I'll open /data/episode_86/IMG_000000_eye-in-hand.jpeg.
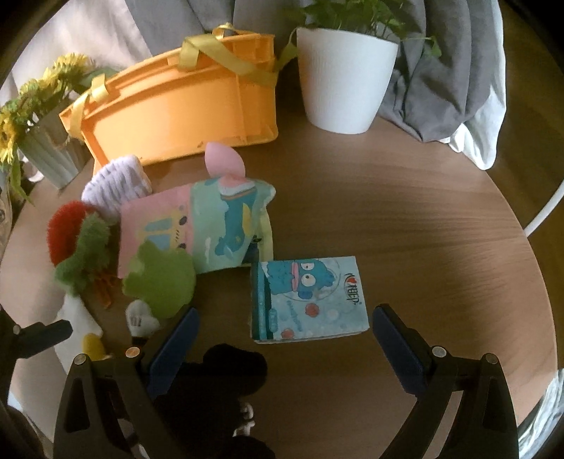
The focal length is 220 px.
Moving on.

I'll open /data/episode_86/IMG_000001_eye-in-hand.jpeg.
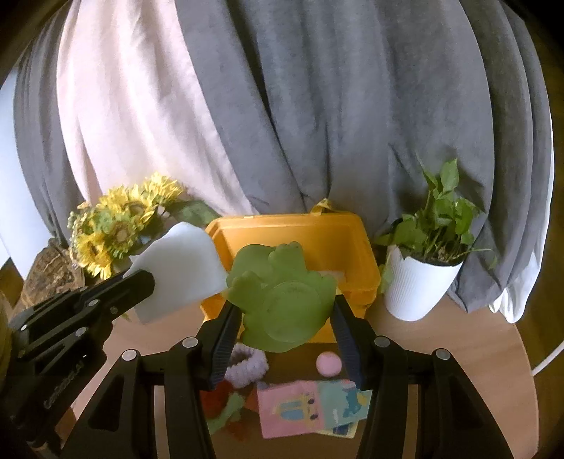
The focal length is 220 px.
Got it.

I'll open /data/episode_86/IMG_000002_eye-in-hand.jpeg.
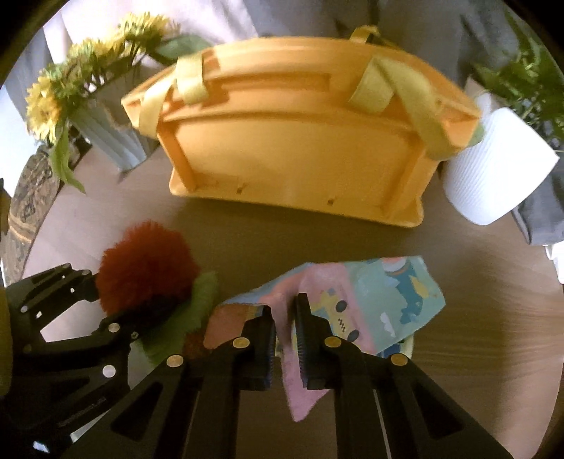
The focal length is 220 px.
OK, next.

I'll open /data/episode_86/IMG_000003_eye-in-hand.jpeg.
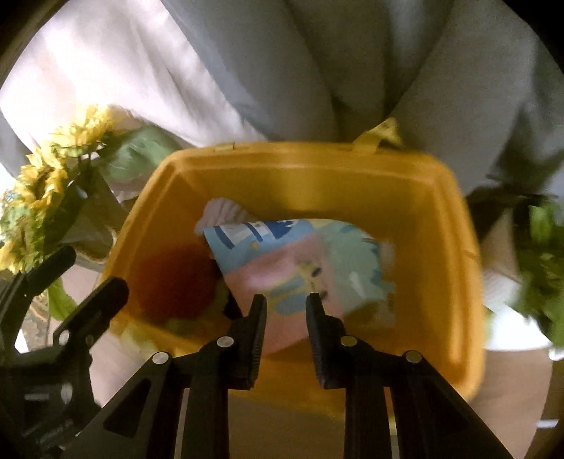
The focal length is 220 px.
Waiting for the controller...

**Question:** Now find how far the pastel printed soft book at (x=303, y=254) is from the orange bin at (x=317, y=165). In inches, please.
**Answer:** around 3.2in

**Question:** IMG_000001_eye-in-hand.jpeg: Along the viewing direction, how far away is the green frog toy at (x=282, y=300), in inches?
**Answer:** around 4.2in

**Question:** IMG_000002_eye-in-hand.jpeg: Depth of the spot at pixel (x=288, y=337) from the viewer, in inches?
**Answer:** around 4.2in

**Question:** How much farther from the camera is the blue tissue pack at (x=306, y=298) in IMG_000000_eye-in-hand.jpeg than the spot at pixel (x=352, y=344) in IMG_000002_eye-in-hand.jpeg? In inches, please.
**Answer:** 2.1in

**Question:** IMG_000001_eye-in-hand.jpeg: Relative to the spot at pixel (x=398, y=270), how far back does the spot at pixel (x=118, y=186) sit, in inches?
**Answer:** around 3.9in

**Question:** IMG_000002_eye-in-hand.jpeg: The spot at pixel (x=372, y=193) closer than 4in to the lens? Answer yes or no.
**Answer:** no

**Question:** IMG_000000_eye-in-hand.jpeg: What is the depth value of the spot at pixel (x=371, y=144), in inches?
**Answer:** around 10.6in

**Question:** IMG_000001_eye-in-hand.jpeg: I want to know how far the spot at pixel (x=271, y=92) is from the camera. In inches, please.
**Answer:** around 11.7in

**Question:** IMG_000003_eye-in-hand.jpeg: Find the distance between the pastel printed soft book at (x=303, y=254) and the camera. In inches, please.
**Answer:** around 6.6in

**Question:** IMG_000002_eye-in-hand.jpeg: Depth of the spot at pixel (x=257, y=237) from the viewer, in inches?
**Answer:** around 8.3in

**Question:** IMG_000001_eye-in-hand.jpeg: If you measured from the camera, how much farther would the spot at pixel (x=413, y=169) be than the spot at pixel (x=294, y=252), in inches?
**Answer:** around 9.5in

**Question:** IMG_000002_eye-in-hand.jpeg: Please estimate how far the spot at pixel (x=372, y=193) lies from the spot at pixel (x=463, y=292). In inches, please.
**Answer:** around 5.7in

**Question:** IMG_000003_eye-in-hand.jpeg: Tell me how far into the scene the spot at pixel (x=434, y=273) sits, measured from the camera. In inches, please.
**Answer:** around 6.1in

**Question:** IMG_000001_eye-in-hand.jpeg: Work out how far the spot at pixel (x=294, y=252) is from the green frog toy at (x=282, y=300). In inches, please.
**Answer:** around 1.0in

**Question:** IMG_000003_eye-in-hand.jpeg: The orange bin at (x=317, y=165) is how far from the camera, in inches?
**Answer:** around 7.3in

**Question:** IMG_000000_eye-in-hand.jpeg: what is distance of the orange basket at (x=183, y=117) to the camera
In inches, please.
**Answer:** around 8.1in

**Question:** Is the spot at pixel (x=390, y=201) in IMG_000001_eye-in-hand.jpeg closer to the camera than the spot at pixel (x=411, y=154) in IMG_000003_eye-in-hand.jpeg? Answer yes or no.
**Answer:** no

